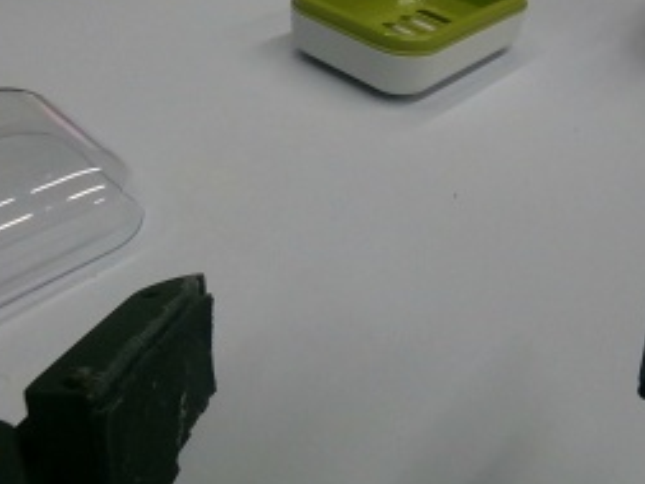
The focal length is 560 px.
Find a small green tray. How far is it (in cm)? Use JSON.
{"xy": [409, 8], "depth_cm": 36.4}
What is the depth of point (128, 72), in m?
0.299
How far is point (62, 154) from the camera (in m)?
0.244
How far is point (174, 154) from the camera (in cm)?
25.6
